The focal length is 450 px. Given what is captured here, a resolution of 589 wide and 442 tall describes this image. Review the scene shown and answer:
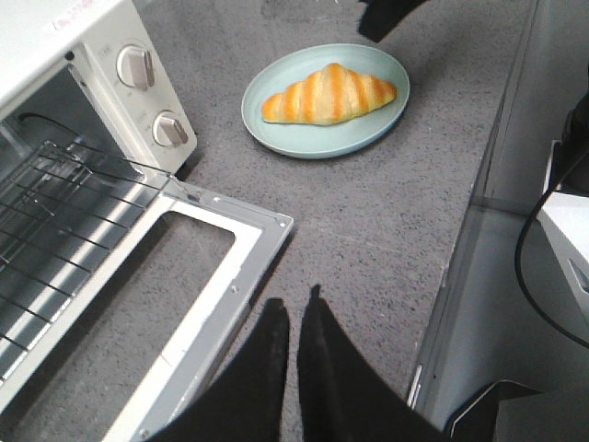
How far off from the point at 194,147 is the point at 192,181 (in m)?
0.039

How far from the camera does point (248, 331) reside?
1.282 feet

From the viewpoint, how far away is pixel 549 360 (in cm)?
99.7

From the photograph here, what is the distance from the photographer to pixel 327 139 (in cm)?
51.5

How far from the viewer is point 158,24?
0.772 metres

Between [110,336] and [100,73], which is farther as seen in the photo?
[110,336]

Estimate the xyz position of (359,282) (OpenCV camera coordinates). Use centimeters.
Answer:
(5.7, 7.0, 40.0)

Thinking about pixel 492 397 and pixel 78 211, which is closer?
pixel 78 211

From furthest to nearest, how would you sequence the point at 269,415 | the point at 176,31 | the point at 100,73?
the point at 176,31 > the point at 100,73 > the point at 269,415

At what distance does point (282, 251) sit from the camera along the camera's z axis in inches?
17.12

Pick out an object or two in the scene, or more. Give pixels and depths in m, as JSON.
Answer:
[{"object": "round pale blue-green plate", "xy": [277, 129], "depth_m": 0.542}, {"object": "glossy golden-orange croissant-shaped bread roll", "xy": [330, 95], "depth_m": 0.506}]

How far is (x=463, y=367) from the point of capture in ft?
3.367

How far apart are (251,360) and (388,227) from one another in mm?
361

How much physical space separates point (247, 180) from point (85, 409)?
260mm

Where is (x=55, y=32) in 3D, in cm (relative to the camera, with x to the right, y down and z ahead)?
(-18.5, -13.1, 35.4)

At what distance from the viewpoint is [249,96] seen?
56.7 cm

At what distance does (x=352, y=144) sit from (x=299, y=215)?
98 millimetres

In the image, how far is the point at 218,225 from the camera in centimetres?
42.7
